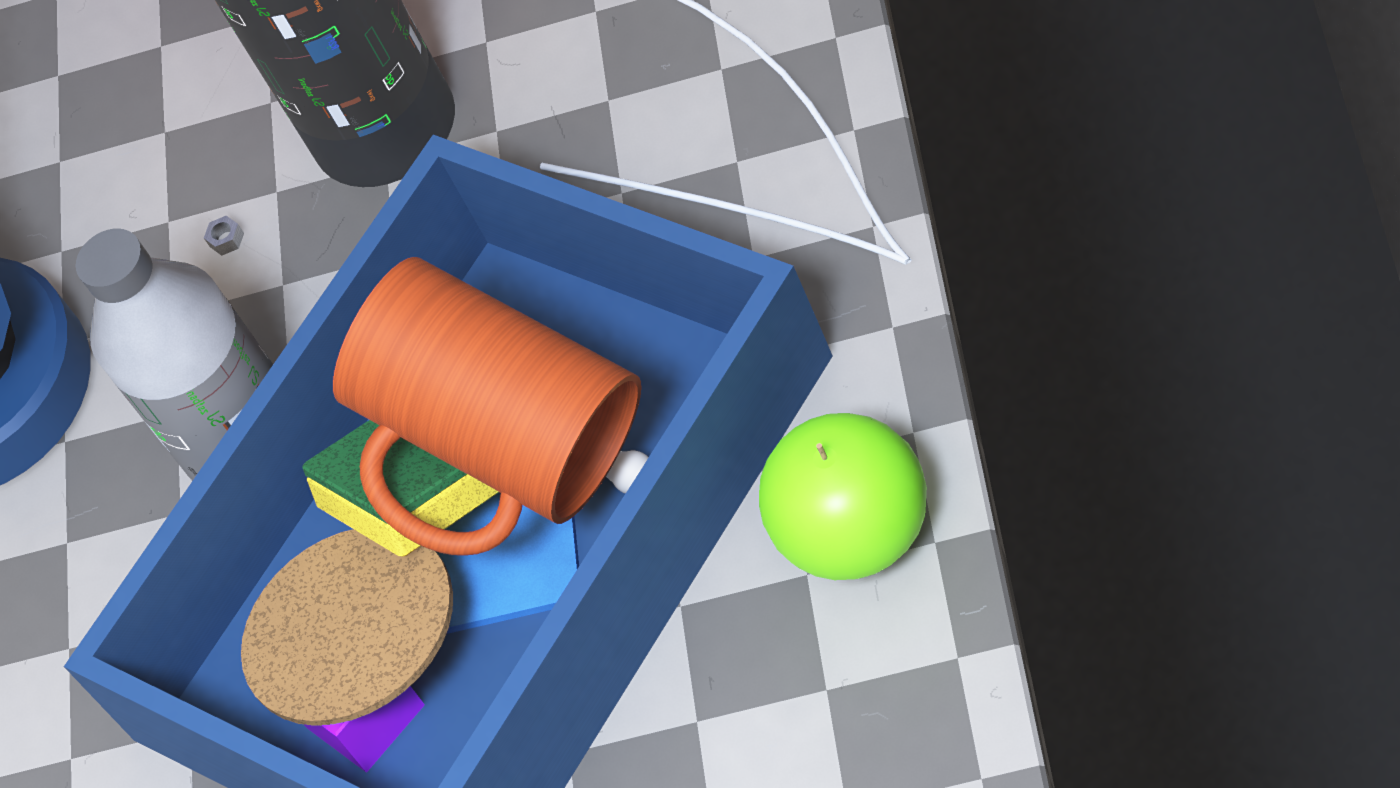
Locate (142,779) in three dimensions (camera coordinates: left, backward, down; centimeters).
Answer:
(25.0, -144.2, 17.3)

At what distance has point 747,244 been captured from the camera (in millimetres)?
1507

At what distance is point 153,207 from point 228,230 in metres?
0.049

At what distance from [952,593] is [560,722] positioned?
6.96 inches

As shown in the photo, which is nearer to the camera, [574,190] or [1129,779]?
[574,190]

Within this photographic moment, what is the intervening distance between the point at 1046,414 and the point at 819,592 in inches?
33.17

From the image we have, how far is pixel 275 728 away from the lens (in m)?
1.433

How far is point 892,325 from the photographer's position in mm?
1462

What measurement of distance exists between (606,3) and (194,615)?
15.04 inches

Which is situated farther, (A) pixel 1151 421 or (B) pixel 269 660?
(A) pixel 1151 421

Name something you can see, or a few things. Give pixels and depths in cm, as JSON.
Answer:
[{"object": "coaster", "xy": [345, 629], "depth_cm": 139.7}]

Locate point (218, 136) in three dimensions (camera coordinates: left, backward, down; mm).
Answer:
(244, -1631, -130)

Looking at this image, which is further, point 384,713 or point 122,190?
point 122,190

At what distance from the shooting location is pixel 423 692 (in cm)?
142.3

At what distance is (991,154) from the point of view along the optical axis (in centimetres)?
234.5

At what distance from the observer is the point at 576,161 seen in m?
1.560

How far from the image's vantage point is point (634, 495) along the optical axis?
4.462ft

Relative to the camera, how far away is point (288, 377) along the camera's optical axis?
1.445 meters
